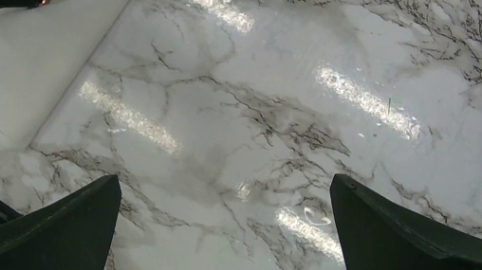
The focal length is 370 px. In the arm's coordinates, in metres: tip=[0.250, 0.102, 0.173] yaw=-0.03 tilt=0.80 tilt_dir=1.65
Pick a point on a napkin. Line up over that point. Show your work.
Napkin: at (24, 56)
Spot straight below the gripper: (254, 143)
Error right in the image ≈ -0.188 m
Error up in the image ≈ 0.073 m
Image right, in the arm's axes = (cos(yaw), sin(yaw)) = (cos(-0.03), sin(-0.03)) = (1.000, -0.030)
Image up, in the arm's axes = (-sin(yaw), cos(yaw)) = (0.030, 1.000)
Move = error right * image right + error up * image up = -0.188 * (1.000, -0.030) + 0.073 * (0.030, 1.000) = (-0.186, 0.079) m
Goal = tip + move = (0.250, 0.102) + (-0.186, 0.079) = (0.064, 0.181) m
Distance to move = sqrt((-0.186)^2 + 0.079^2) = 0.202 m
Lined up before the move (within 0.02 m)? 0.202 >= 0.02, so no
